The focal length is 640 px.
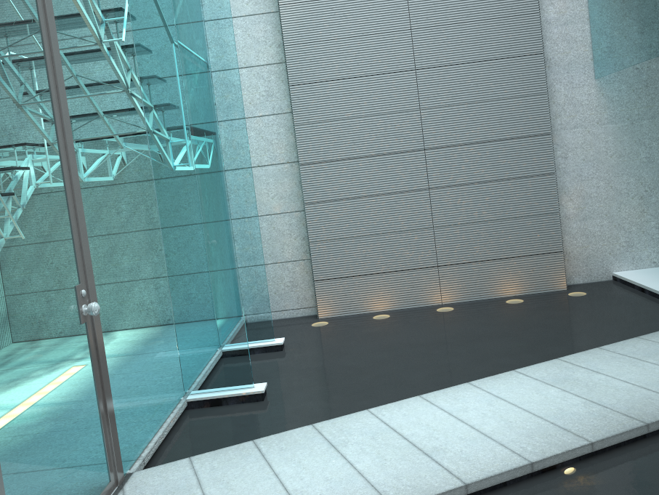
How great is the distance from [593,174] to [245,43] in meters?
3.00

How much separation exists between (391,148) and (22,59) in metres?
3.25

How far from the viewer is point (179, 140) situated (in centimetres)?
336

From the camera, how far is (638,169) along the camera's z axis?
16.9 feet

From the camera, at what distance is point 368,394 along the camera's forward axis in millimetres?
3359

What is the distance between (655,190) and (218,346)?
149 inches

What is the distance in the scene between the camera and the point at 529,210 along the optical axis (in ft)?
16.6

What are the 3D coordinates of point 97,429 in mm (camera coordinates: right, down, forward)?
(-855, 672, 2421)

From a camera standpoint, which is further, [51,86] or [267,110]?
[267,110]

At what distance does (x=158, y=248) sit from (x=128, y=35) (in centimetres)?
109

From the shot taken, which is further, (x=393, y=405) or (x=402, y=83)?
(x=402, y=83)

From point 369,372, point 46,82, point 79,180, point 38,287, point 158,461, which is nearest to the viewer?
point 38,287

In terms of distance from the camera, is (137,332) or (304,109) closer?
(137,332)

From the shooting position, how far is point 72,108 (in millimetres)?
2476

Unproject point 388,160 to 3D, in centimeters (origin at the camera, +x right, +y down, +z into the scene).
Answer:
(46, -69, 503)

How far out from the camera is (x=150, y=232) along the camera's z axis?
3256 millimetres

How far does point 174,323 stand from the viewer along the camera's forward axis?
3480 mm

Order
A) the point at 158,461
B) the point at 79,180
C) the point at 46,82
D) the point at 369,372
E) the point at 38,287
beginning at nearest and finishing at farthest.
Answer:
the point at 38,287 < the point at 46,82 < the point at 79,180 < the point at 158,461 < the point at 369,372

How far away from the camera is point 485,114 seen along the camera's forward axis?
496 cm

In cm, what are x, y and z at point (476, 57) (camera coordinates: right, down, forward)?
(114, -147, 491)

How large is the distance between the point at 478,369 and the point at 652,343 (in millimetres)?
914

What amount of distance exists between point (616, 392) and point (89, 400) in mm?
2165

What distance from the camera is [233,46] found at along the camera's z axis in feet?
13.8
